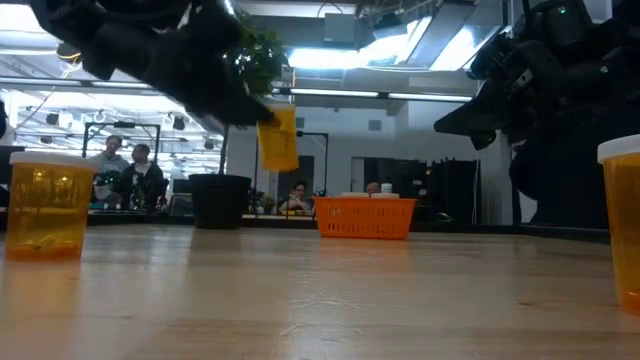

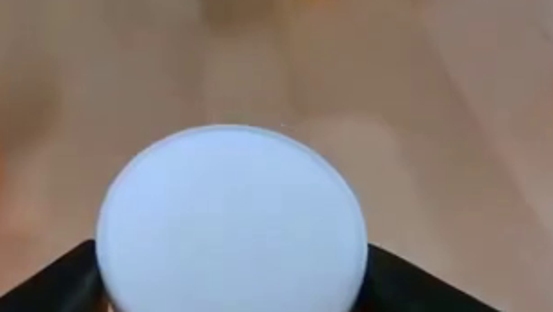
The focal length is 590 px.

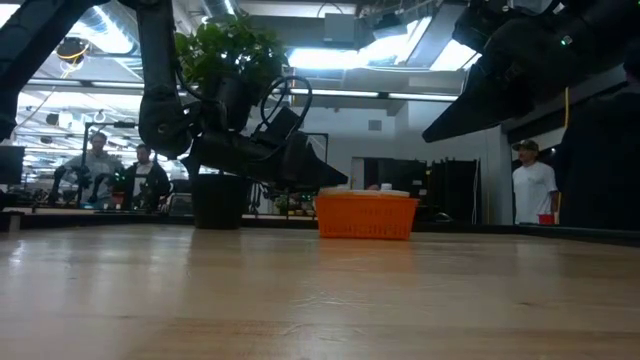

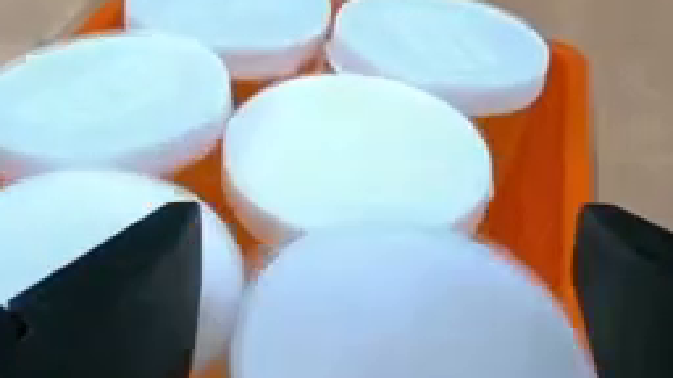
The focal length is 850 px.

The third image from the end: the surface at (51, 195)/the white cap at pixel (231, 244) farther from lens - The surface at (51, 195).
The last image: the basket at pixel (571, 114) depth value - 18 cm.
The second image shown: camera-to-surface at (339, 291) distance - 10 cm.
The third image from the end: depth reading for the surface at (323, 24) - 40 cm.
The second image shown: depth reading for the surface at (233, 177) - 11 cm.
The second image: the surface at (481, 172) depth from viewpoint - 31 cm.
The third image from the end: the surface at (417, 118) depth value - 34 cm.
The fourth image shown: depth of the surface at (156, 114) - 15 cm.
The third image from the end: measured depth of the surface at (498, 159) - 31 cm.
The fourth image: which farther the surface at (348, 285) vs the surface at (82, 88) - The surface at (82, 88).
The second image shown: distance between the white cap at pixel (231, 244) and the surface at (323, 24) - 32 cm.
